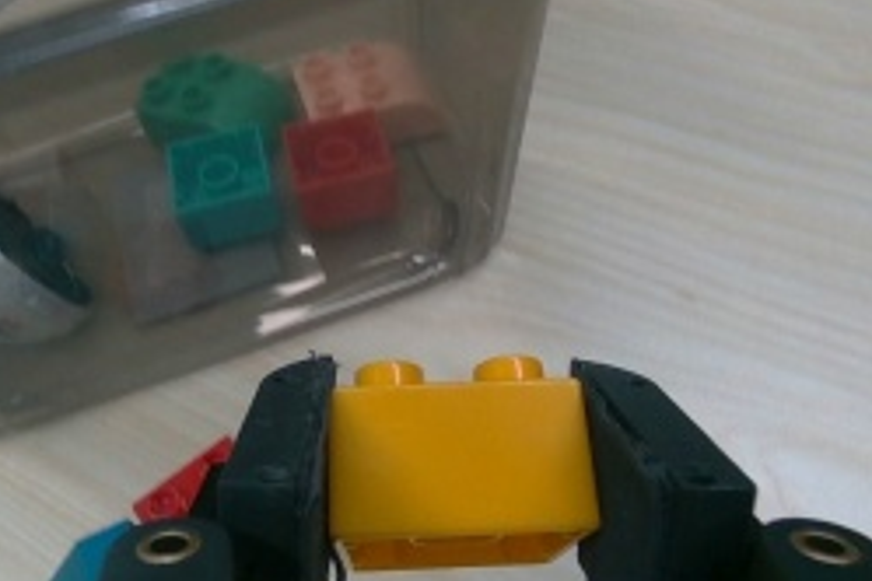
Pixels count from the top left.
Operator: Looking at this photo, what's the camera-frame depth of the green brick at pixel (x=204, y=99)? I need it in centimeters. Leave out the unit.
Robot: 14.6
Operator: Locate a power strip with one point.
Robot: No power strip visible
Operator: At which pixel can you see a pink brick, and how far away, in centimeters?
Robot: (x=376, y=85), 16.1 centimetres
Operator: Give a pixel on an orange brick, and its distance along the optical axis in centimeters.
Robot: (x=460, y=460), 9.3 centimetres
